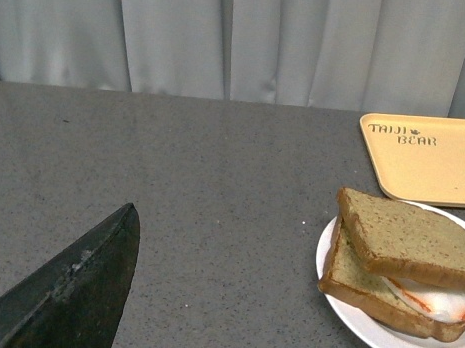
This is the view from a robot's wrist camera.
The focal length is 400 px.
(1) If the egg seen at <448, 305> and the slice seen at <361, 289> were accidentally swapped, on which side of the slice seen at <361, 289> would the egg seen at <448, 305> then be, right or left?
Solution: left
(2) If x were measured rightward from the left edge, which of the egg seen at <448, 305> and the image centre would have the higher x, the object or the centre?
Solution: the object
